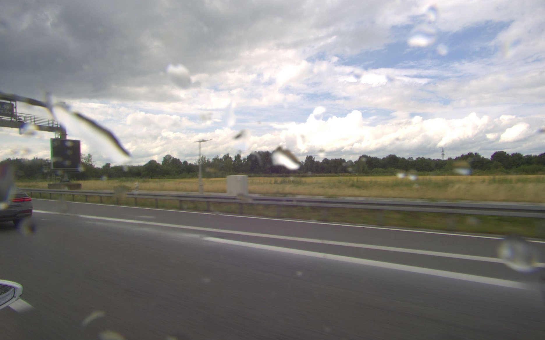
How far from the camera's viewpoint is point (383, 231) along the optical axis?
322 inches

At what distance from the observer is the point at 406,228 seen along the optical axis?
29.6 feet

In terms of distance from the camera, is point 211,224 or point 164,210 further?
point 164,210

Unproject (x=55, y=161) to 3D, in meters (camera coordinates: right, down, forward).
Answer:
(-21.90, -0.85, 29.02)

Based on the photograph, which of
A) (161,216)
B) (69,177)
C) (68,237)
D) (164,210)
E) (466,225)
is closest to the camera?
(68,237)

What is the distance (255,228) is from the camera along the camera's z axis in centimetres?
866

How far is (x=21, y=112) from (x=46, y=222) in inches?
1026

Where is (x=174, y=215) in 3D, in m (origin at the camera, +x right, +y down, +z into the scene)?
(-4.15, 1.83, 12.04)

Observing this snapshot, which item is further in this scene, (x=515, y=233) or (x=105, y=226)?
(x=105, y=226)

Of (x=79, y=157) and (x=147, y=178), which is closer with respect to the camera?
(x=79, y=157)

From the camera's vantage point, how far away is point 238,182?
17386mm

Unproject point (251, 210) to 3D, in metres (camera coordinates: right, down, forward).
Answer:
(-1.05, 2.01, 14.61)

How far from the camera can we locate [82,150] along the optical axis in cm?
3099

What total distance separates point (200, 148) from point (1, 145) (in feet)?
69.4

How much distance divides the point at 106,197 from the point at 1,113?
16.1 m

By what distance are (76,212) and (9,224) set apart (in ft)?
18.2

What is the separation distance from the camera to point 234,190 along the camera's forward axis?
17567 mm

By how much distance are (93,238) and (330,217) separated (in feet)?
26.8

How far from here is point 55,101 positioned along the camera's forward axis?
29492 mm

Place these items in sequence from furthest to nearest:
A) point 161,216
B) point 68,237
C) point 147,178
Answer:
1. point 147,178
2. point 161,216
3. point 68,237

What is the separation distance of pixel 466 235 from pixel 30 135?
116 feet

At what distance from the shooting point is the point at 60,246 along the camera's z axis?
658 cm

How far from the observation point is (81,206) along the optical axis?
1620cm
